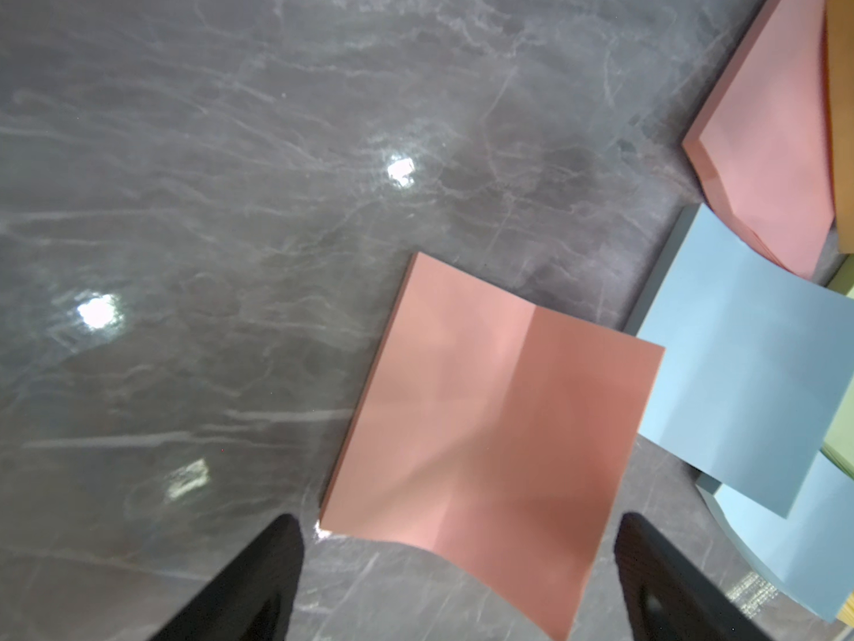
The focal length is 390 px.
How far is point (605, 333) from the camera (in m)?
0.11
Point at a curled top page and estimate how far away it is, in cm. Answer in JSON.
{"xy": [764, 339], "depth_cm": 14.3}
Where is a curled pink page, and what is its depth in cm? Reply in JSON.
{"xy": [487, 447], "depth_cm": 11.8}
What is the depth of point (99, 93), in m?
0.09
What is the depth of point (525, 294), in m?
0.13
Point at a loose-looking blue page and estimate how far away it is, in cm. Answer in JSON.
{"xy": [814, 550], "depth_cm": 16.3}
